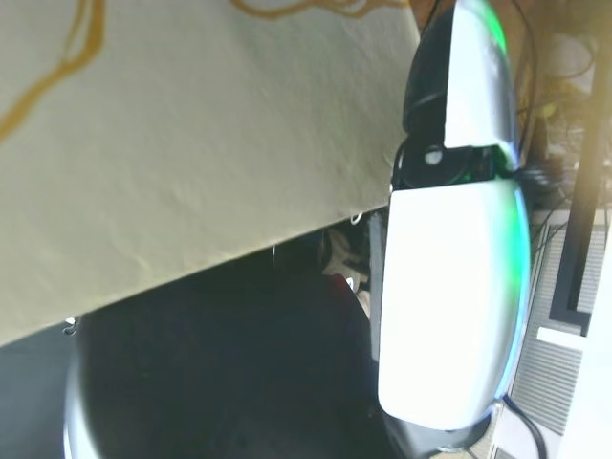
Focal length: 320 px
Distance of the spot at (x=521, y=90) from the lens? A rough figure will do.
=> Somewhere near 52 centimetres.
